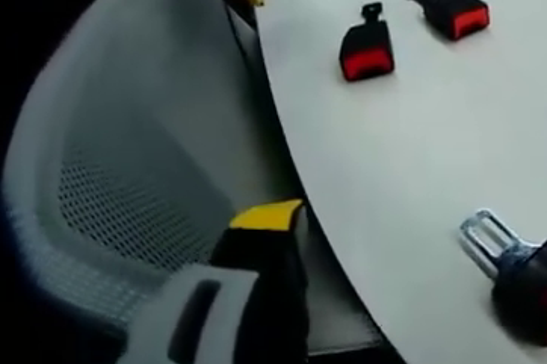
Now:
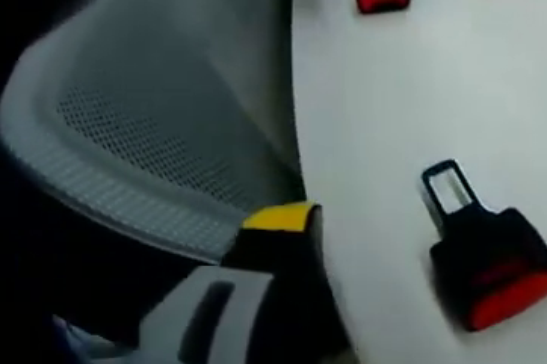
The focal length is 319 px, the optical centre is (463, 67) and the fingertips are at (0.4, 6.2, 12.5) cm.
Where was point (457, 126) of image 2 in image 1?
[470, 177]
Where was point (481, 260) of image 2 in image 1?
[544, 285]
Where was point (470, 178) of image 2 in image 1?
[504, 222]
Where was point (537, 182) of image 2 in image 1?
out of view
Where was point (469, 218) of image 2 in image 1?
[516, 256]
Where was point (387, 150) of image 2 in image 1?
[413, 211]
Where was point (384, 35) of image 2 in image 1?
[377, 101]
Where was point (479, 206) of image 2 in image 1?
[520, 243]
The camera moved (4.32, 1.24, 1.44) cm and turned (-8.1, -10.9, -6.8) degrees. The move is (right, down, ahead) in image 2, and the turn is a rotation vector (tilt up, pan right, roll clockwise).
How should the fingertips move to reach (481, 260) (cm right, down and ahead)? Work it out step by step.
Same point in image 1: (544, 285)
Lens distortion: too large to triangulate
Depth by eye ≈ 11.5 cm
Right of the camera ≈ 0.8 cm
Down from the camera ≈ 8.0 cm
From the fingertips = (right, down, depth) - fingertips = (0.8, 8.0, 11.5) - (0.4, 6.2, 12.5) = (0.4, 1.8, -1.0) cm
Would closing now pinch that exact spot? no
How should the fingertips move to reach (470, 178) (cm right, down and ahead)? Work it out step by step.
Same point in image 1: (504, 222)
Lens distortion: large, but it has little effect on this depth
With the camera's turn undone = (504, 222) rotated by (8.1, 10.9, 6.8) degrees = (548, 181)
Shift in x = 548 - 470 = 78 px
Pixels from centre = 548 - 463 = 85 px
Depth = (focal length × move right - pixels from centre × move ahead) / shift = (319 × 4.32 - 85 × 1.44) / 78 = (1378.08 - 122.4) / 78 = 1255.68 / 78 = 16.1 cm
Right of the camera ≈ 0.4 cm
Down from the camera ≈ 5.9 cm
From the fingertips = (right, down, depth) - fingertips = (0.4, 5.9, 16.1) - (0.4, 6.2, 12.5) = (0.0, -0.3, 3.6) cm
Would closing now pinch that exact spot? no
